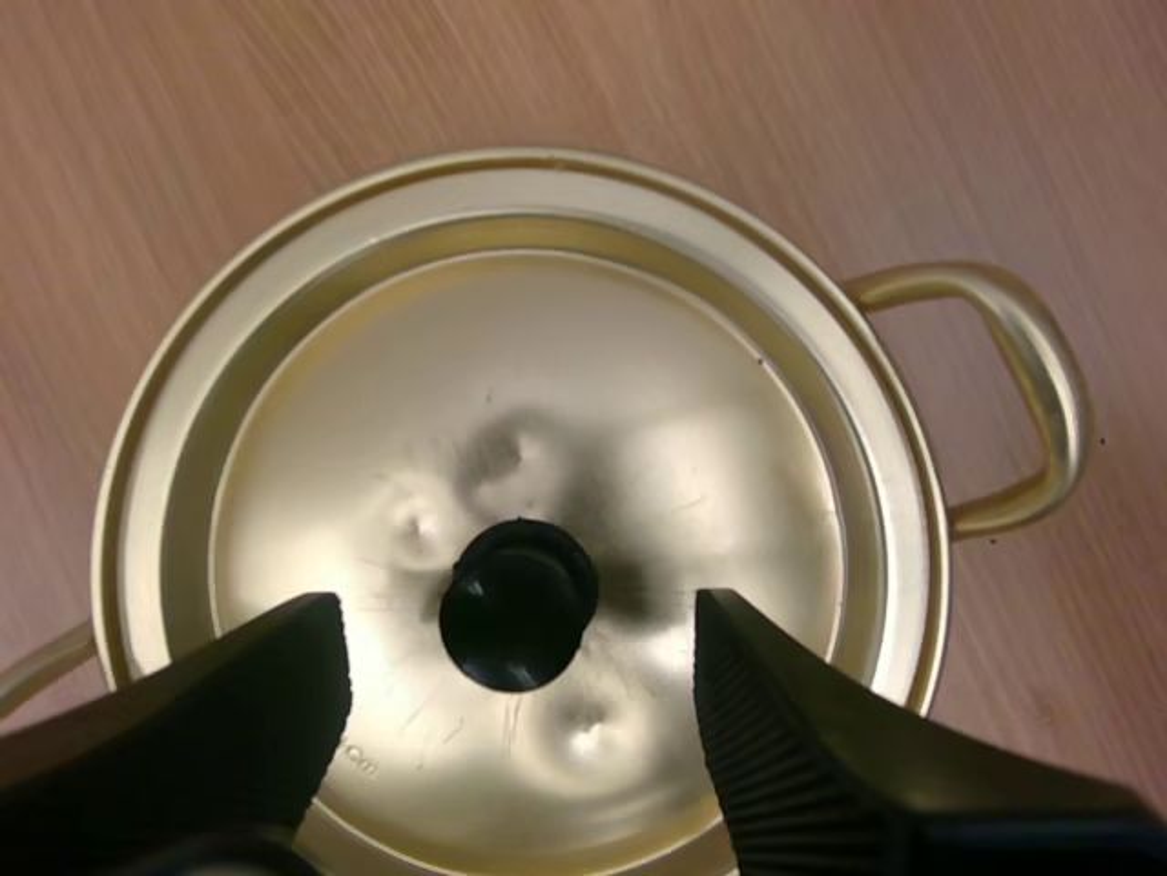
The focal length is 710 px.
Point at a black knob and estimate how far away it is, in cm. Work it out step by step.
Pixel: (522, 603)
Edges: (485, 685), (550, 526)
Size in the image = sqrt((550 - 485)^2 + (685 - 526)^2) = 172 px
True size: about 3.1 cm
Depth = focal length * true size / size in the image = 710 * 3.1 / 172 = 12.8 cm
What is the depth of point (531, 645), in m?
0.12
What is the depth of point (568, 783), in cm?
14.6
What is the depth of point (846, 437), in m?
0.14
